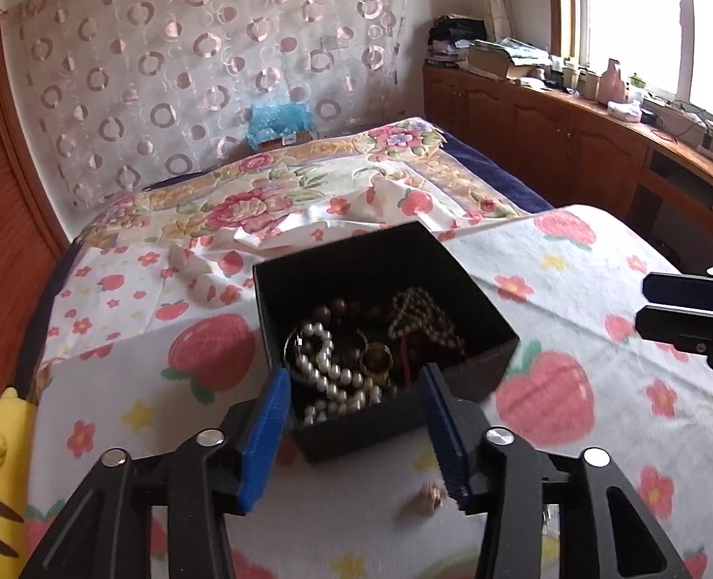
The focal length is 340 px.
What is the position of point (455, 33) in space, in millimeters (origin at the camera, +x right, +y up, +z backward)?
(585, 1507, -1518)

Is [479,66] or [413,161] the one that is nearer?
[413,161]

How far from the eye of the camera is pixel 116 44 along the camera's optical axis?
1.073m

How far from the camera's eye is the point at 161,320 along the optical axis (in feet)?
2.023

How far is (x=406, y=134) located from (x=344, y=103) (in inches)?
31.67

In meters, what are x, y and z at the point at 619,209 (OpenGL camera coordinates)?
(1.045, 0.316, -1.023)

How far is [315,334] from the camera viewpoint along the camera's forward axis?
226 mm

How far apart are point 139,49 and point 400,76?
1.561 meters

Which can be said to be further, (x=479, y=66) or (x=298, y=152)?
(x=479, y=66)

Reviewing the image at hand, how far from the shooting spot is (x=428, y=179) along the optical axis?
1.023 meters

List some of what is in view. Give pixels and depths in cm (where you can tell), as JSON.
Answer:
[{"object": "gold ring", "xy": [377, 357]}, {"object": "white pearl string", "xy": [329, 371]}, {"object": "small pinkish metal ring", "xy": [431, 497]}, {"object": "strawberry-print cloth", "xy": [577, 288], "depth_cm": 26.1}, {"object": "open black cardboard box", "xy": [466, 371], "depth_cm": 15.8}]

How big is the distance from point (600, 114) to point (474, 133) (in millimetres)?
838

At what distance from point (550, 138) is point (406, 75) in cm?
106.6

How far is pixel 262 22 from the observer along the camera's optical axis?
135.6cm

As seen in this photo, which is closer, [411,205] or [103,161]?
[411,205]

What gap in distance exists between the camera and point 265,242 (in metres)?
0.772

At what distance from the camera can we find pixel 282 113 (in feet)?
5.645

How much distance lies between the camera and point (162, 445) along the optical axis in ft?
0.611
